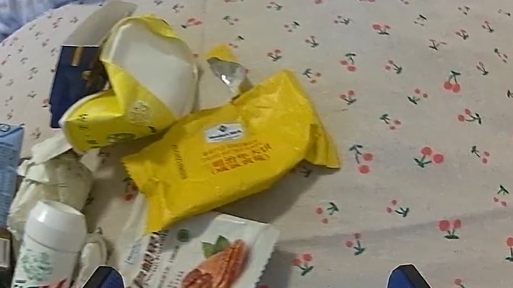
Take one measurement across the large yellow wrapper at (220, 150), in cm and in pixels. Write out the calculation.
Actual span ≈ 11.3 cm
Edge pixels: (134, 182), (318, 116)
Span in the image = √((318 − 134)² + (182 − 116)²) = 195 px
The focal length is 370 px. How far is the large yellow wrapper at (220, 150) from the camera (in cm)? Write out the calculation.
Depth = focal length × actual span / span in the image = 370 × 11.3 / 195 = 21.4 cm
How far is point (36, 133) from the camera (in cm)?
29.0
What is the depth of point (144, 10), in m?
0.331
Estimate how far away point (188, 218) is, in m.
0.194
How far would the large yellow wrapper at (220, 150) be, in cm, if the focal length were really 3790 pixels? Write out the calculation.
Depth = focal length × actual span / span in the image = 3790 × 11.3 / 195 = 219.6 cm
